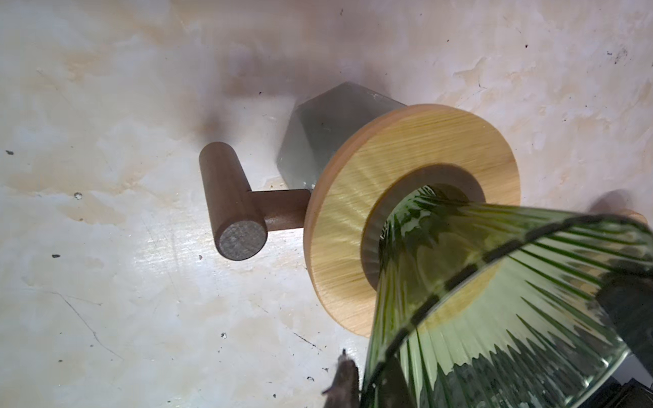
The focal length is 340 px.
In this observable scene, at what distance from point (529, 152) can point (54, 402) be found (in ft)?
1.265

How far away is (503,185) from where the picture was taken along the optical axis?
0.445 ft

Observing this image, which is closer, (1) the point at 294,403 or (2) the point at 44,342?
(2) the point at 44,342

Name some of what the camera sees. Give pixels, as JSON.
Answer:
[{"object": "wooden ring", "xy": [347, 193]}, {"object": "grey cup", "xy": [320, 131]}]

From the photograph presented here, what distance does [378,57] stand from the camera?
0.213 m

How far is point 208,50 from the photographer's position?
18.8 cm

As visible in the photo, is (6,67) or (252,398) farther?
(252,398)

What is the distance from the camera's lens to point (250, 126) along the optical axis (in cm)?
20.8

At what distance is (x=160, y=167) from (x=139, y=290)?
0.252 ft

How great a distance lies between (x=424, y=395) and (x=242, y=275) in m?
0.152

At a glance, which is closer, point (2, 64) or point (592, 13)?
point (2, 64)

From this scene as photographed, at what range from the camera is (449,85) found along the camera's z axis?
0.768 feet

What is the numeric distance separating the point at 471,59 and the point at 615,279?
18.1 cm

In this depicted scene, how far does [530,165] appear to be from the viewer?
11.26 inches

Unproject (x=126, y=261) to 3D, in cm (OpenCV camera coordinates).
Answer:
(-11.7, 3.1, 21.9)

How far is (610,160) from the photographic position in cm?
31.5

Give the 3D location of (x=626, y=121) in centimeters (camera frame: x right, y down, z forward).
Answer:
(30.1, -7.7, 30.2)

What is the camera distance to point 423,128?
118mm
